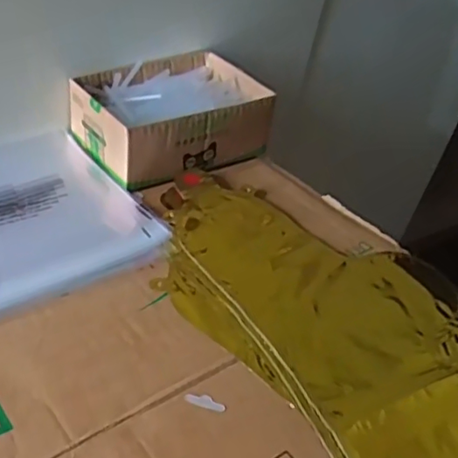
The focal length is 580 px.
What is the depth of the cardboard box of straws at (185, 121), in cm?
62.0
